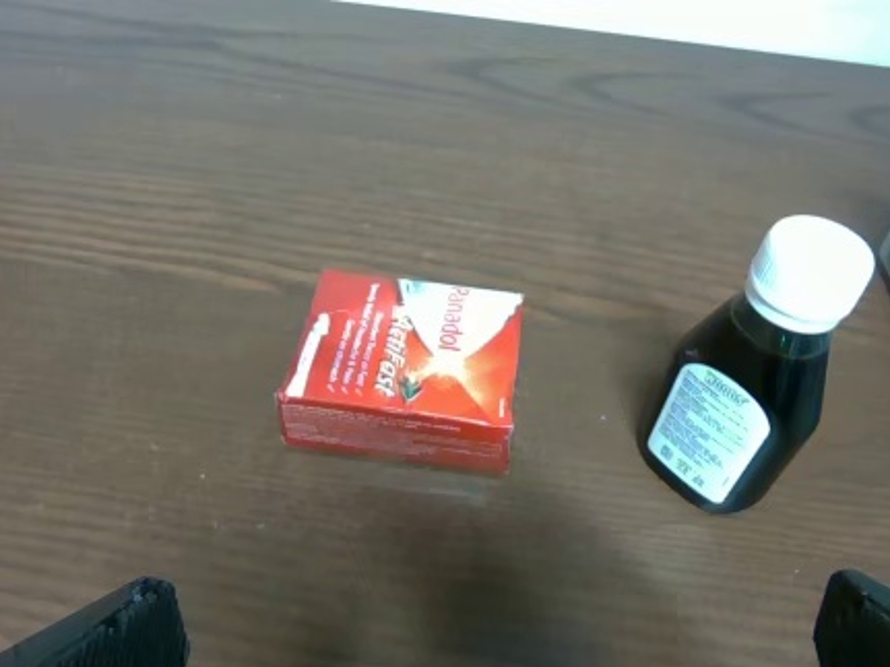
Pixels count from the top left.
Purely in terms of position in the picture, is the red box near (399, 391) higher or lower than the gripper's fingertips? Higher.
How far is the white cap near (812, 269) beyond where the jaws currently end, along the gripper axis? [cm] 10.6
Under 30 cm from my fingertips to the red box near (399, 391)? Yes.
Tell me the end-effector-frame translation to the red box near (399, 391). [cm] 3.0 left, 4.0 down and 14.4 forward
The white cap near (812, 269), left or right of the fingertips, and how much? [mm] 90 right
